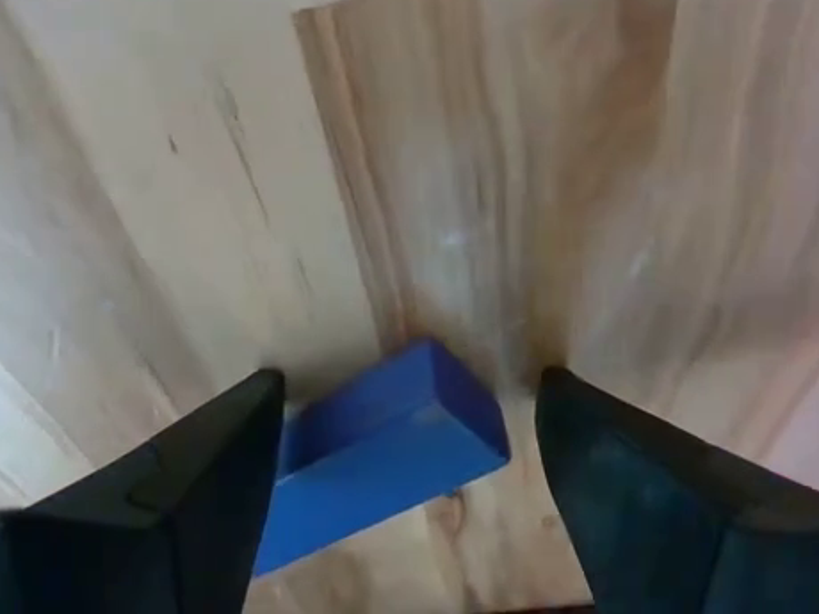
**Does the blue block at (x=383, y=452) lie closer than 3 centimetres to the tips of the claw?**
yep

